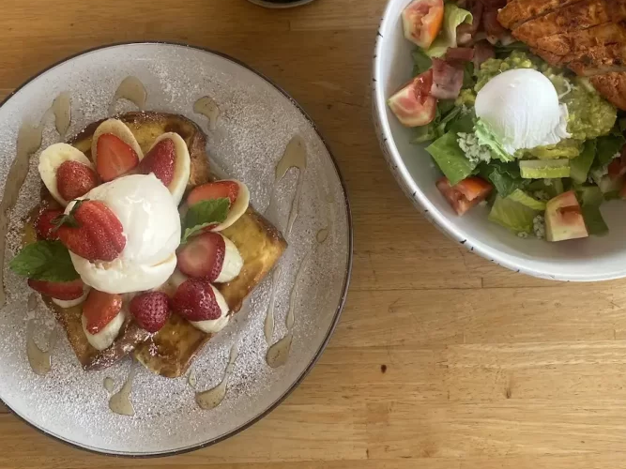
### What is the distance between the poached egg near (522,111) and the grilled chicken slice near (588,17), measured point to point?
7.6 centimetres.

### What is the distance between the scoop of ice cream near (141,236) and the banana slice near (177,165), measured point to point?
5.6 centimetres.

### What is the distance between point (76,406) and point (5,458), measured point to point?
7.8 centimetres.

### What is the distance between point (317,1) and point (115,110), measured point to point?
15.7 centimetres.

### Let me know the depth of the grilled chicken slice near (588,17).
66.6 centimetres.

### Estimate the distance between the camera and the banana slice near (177,165).
67.9 centimetres.

### Tell me if the poached egg near (522,111) is nearer to the camera than 40 centimetres. Answer yes or no.
No.

